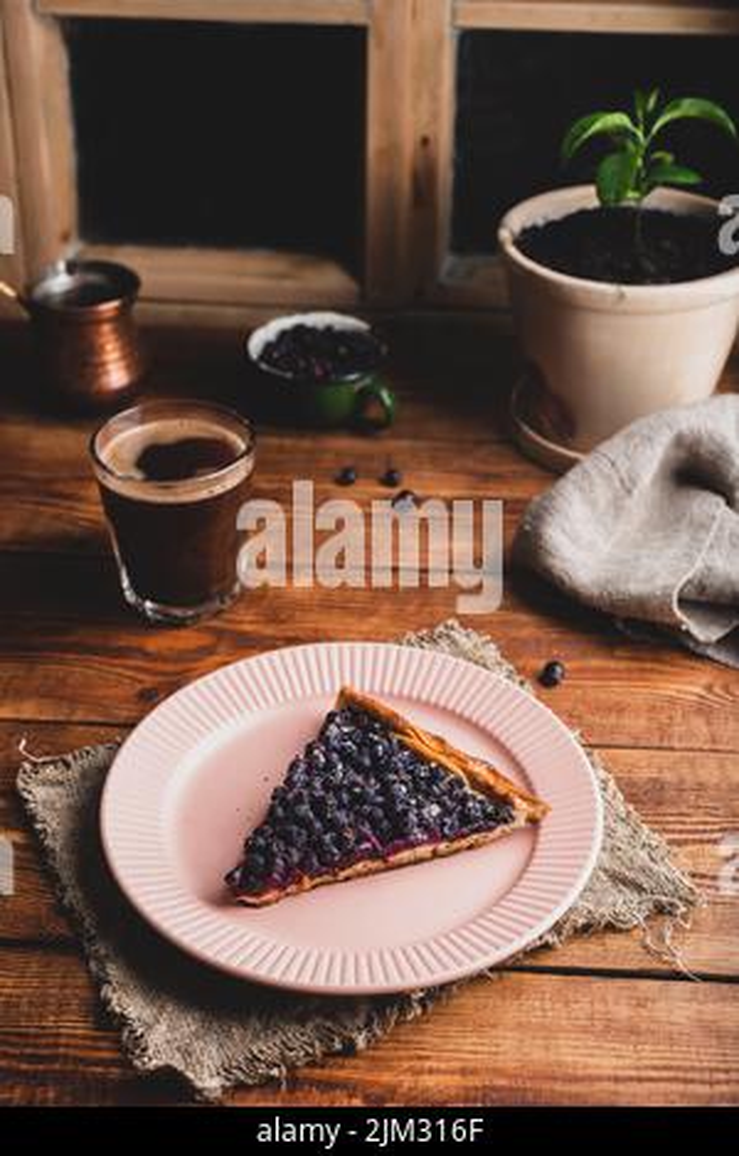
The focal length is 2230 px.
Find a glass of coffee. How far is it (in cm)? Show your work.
Location: (176, 504)
Endpoints: (171, 402), (181, 622)
Size in pixels = √((181 − 171)² + (622 − 402)²) = 220 px
Actual size ≈ 10.9 cm
Depth = focal length × actual size ÷ size in pixels = 2230 × 10.9 ÷ 220 = 110.5 cm
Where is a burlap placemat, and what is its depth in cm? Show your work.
Location: (264, 1016)
Endpoints: (87, 952), (683, 878)
Size in pixels = √((683 − 87)² + (952 − 878)²) = 601 px
Actual size ≈ 24.4 cm
Depth = focal length × actual size ÷ size in pixels = 2230 × 24.4 ÷ 601 = 90.5 cm
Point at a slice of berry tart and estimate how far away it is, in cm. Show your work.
Location: (373, 804)
Endpoints: (245, 844), (498, 772)
Size in pixels = √((498 − 245)² + (844 − 772)²) = 263 px
Actual size ≈ 11.2 cm
Depth = focal length × actual size ÷ size in pixels = 2230 × 11.2 ÷ 263 = 95.0 cm
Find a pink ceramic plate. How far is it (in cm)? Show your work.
Location: (373, 915)
Endpoints: (102, 812), (599, 836)
Size in pixels = √((599 − 102)² + (836 − 812)²) = 498 px
Actual size ≈ 21.3 cm
Depth = focal length × actual size ÷ size in pixels = 2230 × 21.3 ÷ 498 = 95.4 cm
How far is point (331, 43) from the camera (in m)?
1.356
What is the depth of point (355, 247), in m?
1.424
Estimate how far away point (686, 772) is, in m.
1.022
